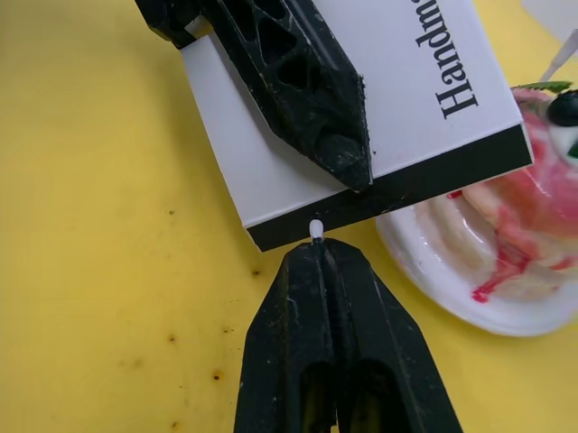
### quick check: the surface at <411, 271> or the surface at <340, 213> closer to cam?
surface at <340, 213>

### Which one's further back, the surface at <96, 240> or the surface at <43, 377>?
surface at <96, 240>

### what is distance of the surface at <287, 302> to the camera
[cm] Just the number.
6.9

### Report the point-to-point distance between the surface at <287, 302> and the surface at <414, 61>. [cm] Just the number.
7.4

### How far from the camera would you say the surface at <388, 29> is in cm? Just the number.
9.8

